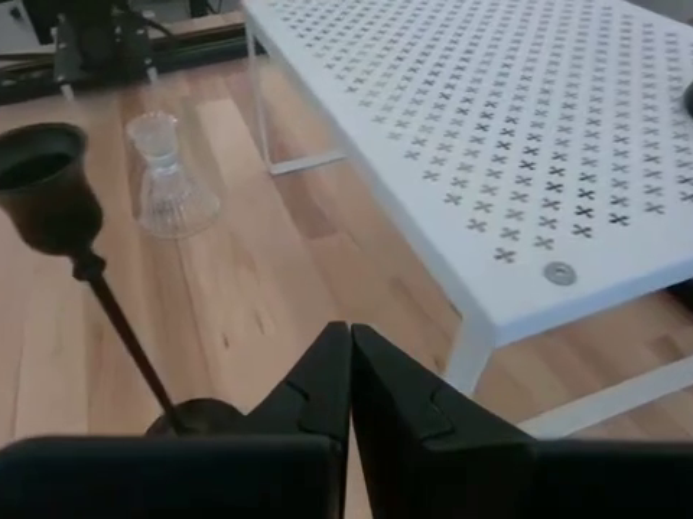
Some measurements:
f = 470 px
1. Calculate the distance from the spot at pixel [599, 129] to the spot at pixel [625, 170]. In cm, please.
Close to 3.2 cm.
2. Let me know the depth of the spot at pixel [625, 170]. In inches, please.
I'd say 7.7 in.
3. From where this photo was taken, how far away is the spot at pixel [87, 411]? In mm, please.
It's roughly 275 mm from the lens.
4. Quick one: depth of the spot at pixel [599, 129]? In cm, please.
About 21.7 cm from the camera.
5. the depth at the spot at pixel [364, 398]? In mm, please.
Somewhere near 82 mm.
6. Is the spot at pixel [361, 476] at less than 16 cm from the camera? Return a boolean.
false
